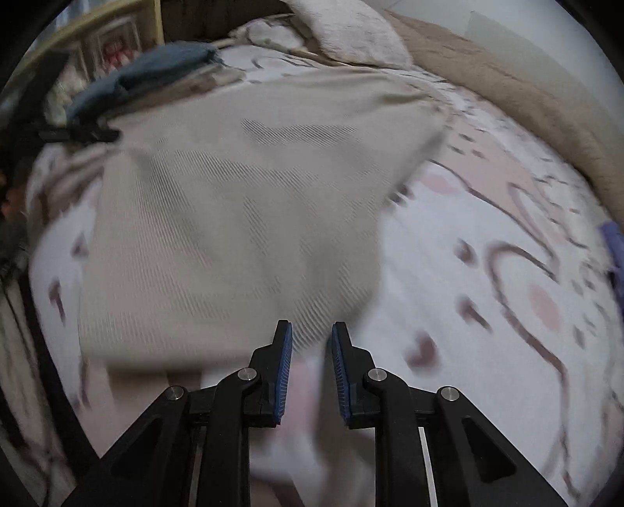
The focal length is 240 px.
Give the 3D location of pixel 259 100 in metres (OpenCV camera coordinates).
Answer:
(-0.075, -0.231, 0.267)

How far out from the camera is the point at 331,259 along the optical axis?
0.474 ft

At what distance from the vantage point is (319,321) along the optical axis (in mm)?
128

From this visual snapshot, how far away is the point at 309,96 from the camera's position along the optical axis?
0.28 metres

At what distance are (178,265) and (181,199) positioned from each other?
0.06m

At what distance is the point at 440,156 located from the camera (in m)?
0.26

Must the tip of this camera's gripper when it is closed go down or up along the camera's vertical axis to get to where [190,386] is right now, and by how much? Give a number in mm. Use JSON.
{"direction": "down", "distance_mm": 29}

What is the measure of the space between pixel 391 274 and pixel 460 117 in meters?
0.46

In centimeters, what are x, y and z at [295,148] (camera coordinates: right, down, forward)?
(-1.7, -11.2, 20.6)

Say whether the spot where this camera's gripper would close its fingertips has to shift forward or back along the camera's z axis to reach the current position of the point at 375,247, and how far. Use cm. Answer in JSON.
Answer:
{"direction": "forward", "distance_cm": 3.1}

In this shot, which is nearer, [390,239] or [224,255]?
[224,255]

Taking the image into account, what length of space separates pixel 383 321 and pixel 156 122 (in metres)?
0.36

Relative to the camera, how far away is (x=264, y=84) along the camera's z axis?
0.30m

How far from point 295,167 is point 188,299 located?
0.438 ft

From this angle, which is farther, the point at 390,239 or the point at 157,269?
the point at 390,239

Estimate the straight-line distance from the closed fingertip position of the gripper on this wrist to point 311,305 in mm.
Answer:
16

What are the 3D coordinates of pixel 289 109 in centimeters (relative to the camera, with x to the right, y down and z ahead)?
(-3.1, -19.7, 25.3)

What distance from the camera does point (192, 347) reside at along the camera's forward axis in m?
0.11

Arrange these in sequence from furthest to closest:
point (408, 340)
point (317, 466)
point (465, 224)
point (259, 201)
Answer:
point (465, 224) → point (259, 201) → point (408, 340) → point (317, 466)

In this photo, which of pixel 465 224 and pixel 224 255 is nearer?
pixel 224 255

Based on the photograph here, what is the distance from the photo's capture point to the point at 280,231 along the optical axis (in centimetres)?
15.4

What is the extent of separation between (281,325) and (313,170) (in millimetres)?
136

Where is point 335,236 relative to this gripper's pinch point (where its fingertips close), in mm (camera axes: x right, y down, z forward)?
(13, -57, 25)

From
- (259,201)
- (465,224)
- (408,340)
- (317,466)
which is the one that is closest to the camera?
(317,466)

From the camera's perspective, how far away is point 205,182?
17.1 centimetres

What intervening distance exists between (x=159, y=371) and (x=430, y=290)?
179 mm

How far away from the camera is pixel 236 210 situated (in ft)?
0.53
